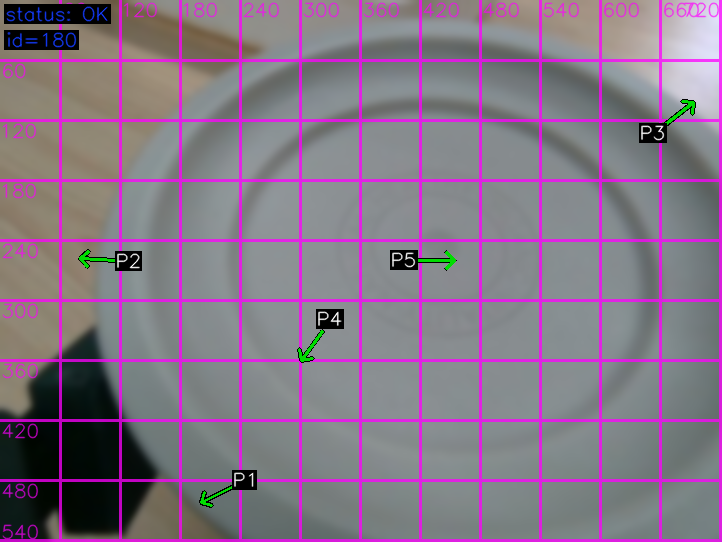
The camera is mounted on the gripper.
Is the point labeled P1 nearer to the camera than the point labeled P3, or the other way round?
the point labeled P1
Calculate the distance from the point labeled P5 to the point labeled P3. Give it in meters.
about 0.220 m
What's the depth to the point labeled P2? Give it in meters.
about 0.187 m
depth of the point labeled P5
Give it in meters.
about 0.079 m
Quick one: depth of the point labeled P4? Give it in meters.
about 0.069 m
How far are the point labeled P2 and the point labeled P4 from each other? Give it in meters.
about 0.155 m
